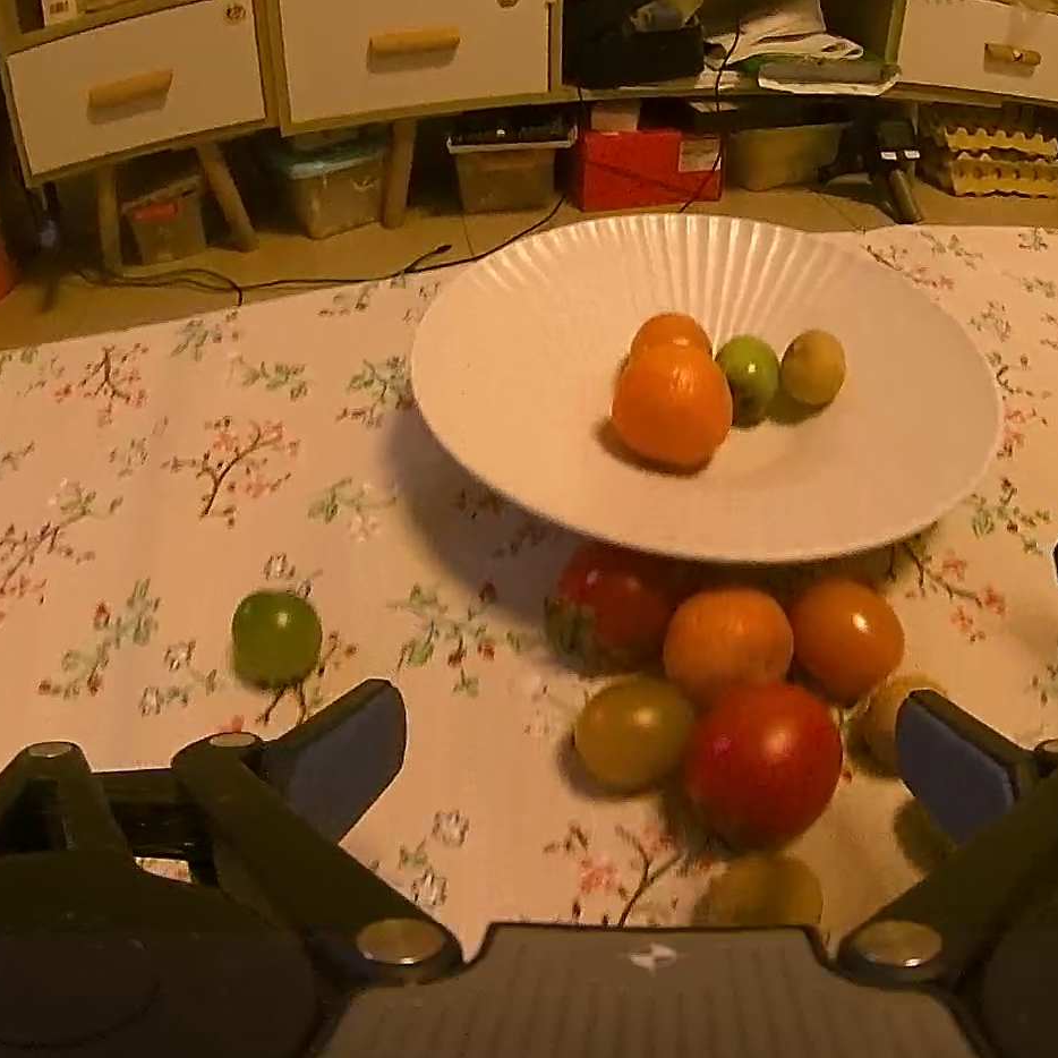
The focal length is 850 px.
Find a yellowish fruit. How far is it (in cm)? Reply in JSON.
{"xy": [812, 367], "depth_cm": 30.8}
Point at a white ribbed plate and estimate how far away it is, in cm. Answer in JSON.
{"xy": [505, 395], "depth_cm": 29.2}
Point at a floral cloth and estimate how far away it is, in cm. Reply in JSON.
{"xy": [52, 521], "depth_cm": 26.3}
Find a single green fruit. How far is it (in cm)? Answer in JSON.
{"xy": [278, 634], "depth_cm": 22.2}
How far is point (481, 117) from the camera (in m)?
1.104
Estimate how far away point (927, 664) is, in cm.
24.4
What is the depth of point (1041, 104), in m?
1.272
